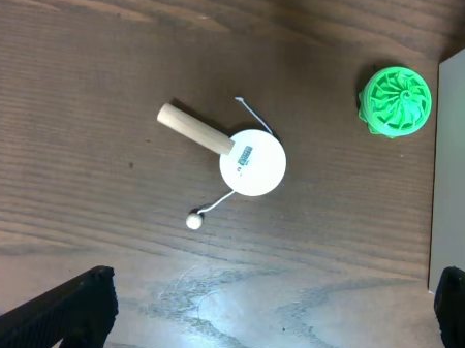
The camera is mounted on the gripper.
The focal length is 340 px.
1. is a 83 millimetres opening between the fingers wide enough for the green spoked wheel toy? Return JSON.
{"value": true}
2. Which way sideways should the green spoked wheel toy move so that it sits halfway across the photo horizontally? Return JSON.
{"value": "left"}
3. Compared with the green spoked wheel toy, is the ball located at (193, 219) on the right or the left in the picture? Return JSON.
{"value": "left"}
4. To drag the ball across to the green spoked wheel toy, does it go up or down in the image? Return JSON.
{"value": "up"}
